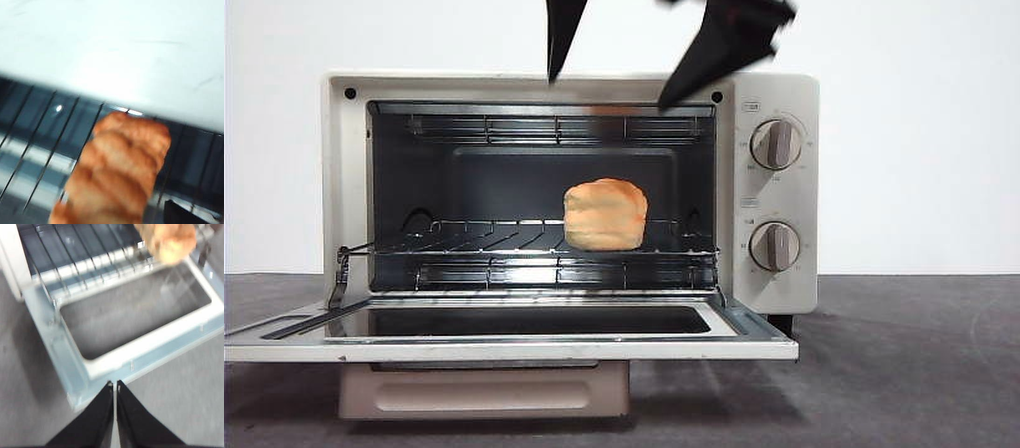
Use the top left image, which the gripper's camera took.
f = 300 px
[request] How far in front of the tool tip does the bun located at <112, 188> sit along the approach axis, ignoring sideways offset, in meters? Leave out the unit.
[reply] 0.052
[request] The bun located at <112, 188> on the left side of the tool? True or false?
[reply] False
